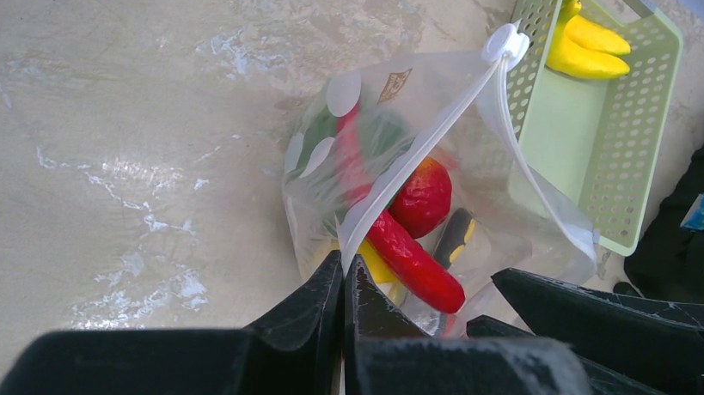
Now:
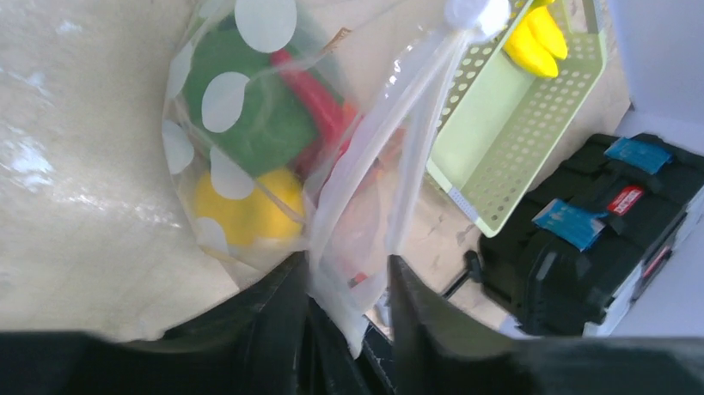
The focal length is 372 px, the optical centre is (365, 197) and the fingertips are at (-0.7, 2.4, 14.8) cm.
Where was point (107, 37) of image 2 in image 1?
[225, 180]
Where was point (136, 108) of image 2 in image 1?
[253, 225]
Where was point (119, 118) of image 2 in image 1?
[242, 237]
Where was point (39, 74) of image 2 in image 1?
[189, 220]
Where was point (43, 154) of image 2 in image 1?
[199, 279]
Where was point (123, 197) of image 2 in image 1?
[258, 301]
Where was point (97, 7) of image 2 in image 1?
[215, 162]
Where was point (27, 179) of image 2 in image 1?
[192, 302]
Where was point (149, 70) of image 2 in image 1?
[256, 195]
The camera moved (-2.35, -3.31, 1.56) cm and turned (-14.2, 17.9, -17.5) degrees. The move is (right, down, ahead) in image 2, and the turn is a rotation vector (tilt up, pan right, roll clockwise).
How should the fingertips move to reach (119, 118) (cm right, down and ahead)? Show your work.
Same point in image 1: (242, 237)
Lens distortion: small
With the camera's turn undone = (242, 237) rotated by (14.2, -17.9, 17.5) degrees = (98, 77)
Parallax in y = 77 − 118 = -41 px
Pixels from centre = 77 − 197 = -120 px
Depth = (focal length × move down − pixels from centre × move ahead) / parallax = (372 × (-3.31) − (-120) × 1.56) / (-41) = (-1231.32 − (-187.2)) / (-41) = -1044.12 / (-41) = 25.5 cm
Right of the camera ≈ -17.2 cm
Down from the camera ≈ -5.4 cm
From the fingertips = (right, down, depth) − fingertips = (-17.2, -5.4, 25.5) − (-0.7, 2.4, 14.8) = (-16.5, -7.8, 10.7) cm
Between the fingers? no
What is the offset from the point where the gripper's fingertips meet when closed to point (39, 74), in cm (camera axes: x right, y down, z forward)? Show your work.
Same point in image 1: (189, 220)
Lens distortion: small
With the camera's turn undone = (189, 220) rotated by (14.2, -17.9, 17.5) degrees = (23, 30)
Parallax in y = 30 − 74 = -44 px
Pixels from centre = 30 − 197 = -167 px
Depth = (focal length × move down − pixels from centre × move ahead) / parallax = (372 × (-3.31) − (-167) × 1.56) / (-44) = (-1231.32 − (-260.52)) / (-44) = -970.8 / (-44) = 22.1 cm
Right of the camera ≈ -19.6 cm
Down from the camera ≈ -7.4 cm
From the fingertips = (right, down, depth) − fingertips = (-19.6, -7.4, 22.1) − (-0.7, 2.4, 14.8) = (-18.9, -9.8, 7.3) cm
Between the fingers? no
